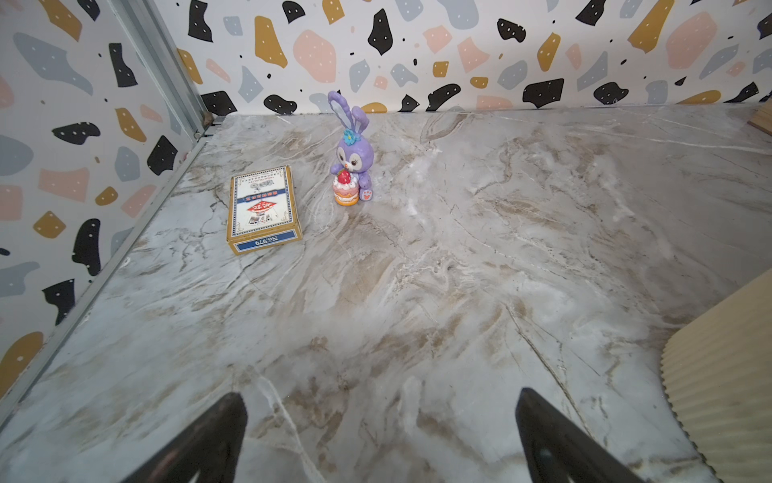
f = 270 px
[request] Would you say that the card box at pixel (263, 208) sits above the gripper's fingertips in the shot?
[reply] yes
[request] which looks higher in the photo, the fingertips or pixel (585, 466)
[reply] the fingertips
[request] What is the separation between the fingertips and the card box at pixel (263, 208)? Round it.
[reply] 21 cm
